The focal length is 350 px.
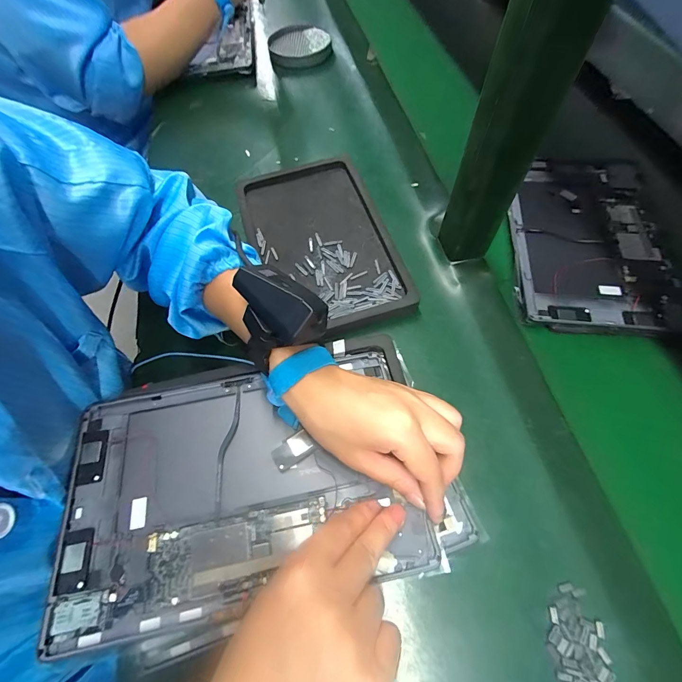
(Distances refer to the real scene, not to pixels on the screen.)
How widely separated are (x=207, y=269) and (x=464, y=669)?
1.130 feet

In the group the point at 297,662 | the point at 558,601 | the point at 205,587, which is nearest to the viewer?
the point at 297,662

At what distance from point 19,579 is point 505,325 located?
1.390 ft

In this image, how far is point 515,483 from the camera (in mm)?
290

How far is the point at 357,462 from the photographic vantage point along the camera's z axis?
0.239 m

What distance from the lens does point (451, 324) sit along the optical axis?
1.183 feet

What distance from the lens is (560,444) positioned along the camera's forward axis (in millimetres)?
300

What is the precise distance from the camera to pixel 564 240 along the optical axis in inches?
16.08

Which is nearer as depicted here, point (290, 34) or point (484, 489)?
point (484, 489)

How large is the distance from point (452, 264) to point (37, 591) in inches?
17.12

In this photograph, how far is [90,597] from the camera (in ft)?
0.748

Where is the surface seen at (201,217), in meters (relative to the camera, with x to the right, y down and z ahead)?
(-0.113, -0.100, 0.285)

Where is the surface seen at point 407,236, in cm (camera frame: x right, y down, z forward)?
(7.9, -12.5, 42.0)

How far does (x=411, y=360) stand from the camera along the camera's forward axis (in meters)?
0.345

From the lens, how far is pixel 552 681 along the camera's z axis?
0.235 meters

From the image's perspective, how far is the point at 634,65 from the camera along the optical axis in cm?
61.8

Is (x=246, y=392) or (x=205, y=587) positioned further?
(x=246, y=392)

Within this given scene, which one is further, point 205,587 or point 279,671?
point 205,587

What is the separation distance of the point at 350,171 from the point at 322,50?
318 mm

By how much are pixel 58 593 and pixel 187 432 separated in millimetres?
123

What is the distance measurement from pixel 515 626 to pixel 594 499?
112mm

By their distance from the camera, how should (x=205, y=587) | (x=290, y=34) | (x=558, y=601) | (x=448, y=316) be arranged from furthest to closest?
1. (x=290, y=34)
2. (x=448, y=316)
3. (x=558, y=601)
4. (x=205, y=587)

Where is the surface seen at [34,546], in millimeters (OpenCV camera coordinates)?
(-201, 135, 231)
